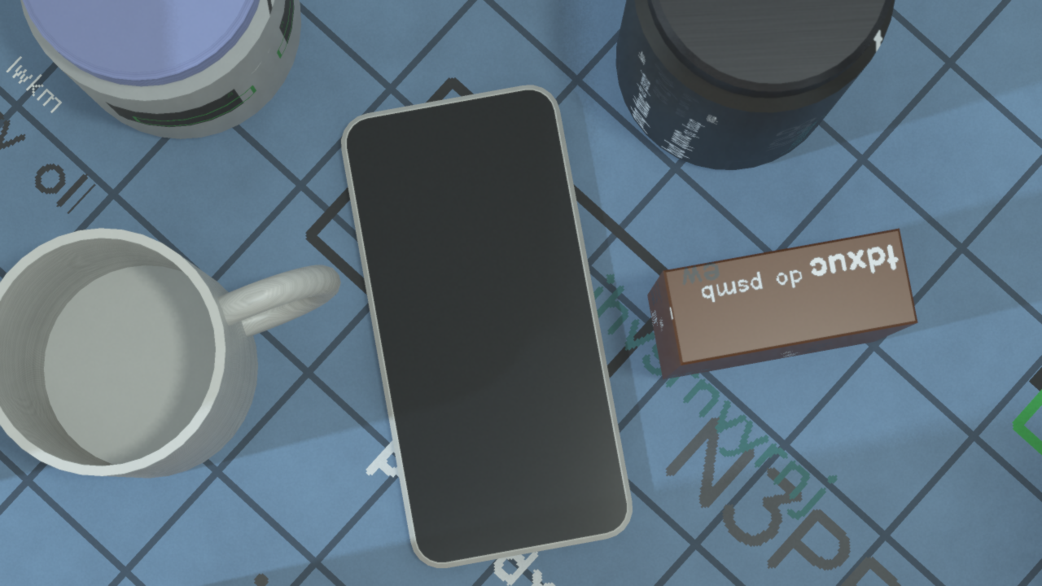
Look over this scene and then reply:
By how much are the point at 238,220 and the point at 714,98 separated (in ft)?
0.664

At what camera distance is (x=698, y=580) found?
80.7cm

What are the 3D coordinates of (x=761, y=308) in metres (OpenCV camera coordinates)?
(0.074, 0.005, 0.724)

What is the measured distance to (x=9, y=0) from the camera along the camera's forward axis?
82.4 centimetres

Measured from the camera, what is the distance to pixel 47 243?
72.5 centimetres

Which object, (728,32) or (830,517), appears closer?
(728,32)

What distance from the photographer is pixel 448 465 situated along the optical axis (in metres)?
0.802

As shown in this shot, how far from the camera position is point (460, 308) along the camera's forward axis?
80.7 centimetres

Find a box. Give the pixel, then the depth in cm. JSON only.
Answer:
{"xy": [781, 303], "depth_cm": 72.4}

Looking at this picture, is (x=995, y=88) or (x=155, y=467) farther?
(x=995, y=88)

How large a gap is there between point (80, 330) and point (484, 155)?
151 millimetres

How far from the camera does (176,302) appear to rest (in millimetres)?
811

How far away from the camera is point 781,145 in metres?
0.773

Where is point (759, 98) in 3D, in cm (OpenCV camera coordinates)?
(7.0, -5.7, 68.8)

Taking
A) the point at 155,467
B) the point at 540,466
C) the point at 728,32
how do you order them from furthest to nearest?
the point at 540,466 > the point at 155,467 > the point at 728,32

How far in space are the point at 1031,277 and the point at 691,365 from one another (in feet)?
0.496

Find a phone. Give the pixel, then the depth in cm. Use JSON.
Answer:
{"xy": [486, 326], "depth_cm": 80.7}

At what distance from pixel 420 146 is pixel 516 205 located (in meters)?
0.039

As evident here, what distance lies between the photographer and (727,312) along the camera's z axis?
72.4cm
